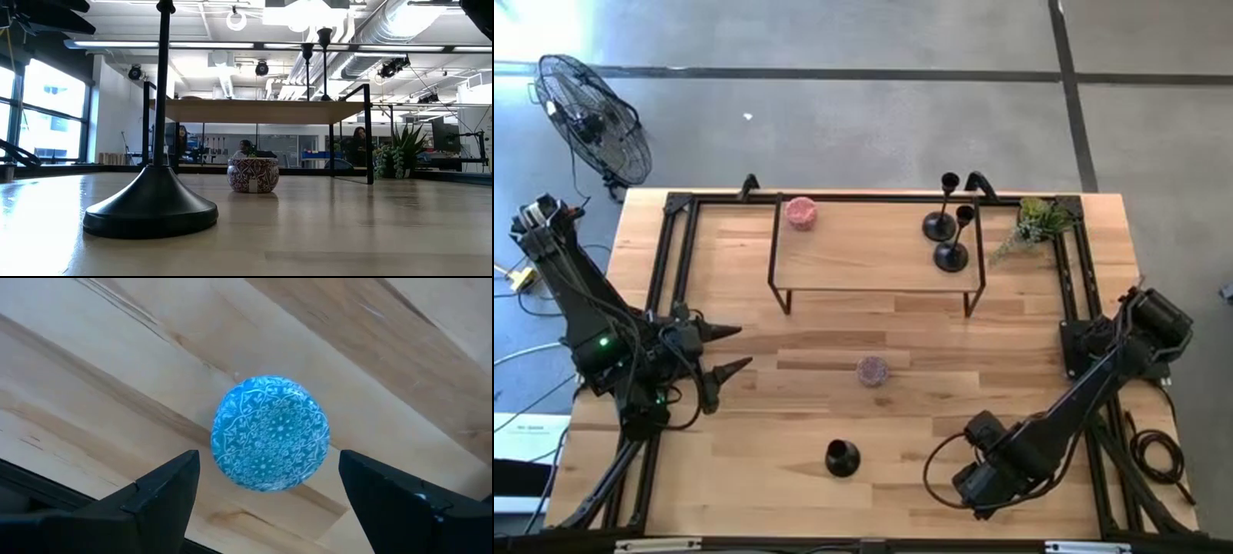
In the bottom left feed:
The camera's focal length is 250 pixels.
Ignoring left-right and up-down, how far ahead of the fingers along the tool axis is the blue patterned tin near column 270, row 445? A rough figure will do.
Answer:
0.02m.
